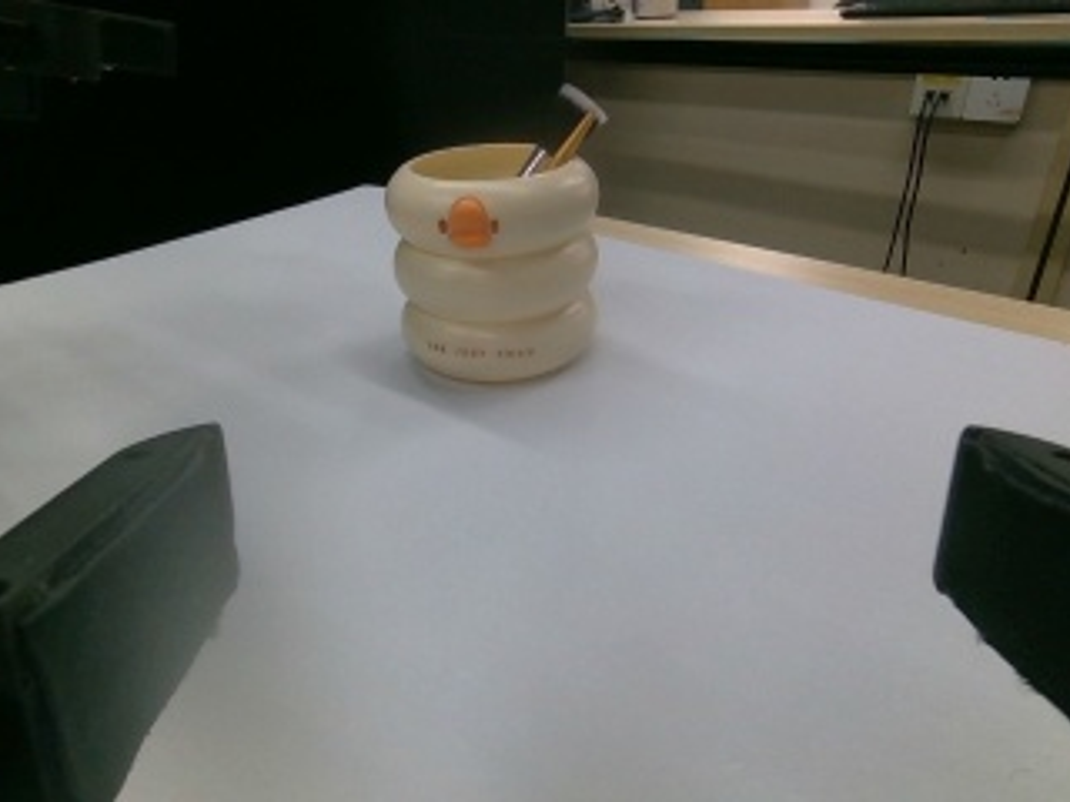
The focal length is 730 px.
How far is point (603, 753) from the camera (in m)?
0.187
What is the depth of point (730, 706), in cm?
19.7
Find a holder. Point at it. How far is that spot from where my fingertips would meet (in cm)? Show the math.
Where the fingertips would meet: pixel (575, 441), depth ≈ 11.2 cm
Holder: pixel (489, 262), depth ≈ 32.5 cm
Ahead = object depth − fingertip depth = 32.5 − 11.2 = 21.3 cm
Right of the fingertips ≈ -2.1 cm
Down from the fingertips ≈ -6.8 cm
Straight-line distance = √(ahead² + right² + down²) = √(21.3² + (-2.1)² + (-6.8)²) = 22.5 cm
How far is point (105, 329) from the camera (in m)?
0.447
